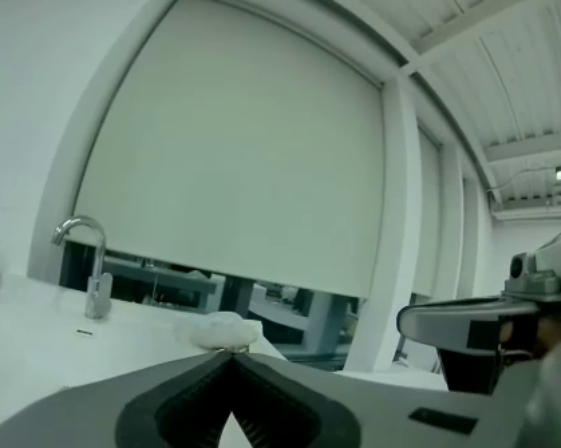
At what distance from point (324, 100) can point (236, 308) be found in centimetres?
120.7

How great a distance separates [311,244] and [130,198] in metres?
0.797

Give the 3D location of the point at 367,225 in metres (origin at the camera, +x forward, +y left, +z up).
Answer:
(1.188, -0.508, 0.000)

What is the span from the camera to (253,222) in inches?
32.64

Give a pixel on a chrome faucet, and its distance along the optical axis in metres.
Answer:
(98, 298), 0.311 metres

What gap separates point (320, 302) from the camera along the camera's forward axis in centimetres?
147.3

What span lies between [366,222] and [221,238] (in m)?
0.844

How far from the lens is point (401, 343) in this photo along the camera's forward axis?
165.4cm

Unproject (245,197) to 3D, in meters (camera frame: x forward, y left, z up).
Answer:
(0.821, 0.139, 0.112)

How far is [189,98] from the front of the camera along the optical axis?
741 mm

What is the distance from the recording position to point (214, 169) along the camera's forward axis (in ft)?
2.517

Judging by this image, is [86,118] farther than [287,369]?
Yes

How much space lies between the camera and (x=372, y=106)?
1.372m

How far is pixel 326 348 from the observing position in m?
1.358

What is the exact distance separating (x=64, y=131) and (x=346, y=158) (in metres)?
1.252

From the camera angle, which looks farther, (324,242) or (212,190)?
(324,242)

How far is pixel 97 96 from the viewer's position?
0.487 meters

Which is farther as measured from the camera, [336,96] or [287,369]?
[336,96]

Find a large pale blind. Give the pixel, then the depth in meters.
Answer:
[240, 155], 0.827 meters
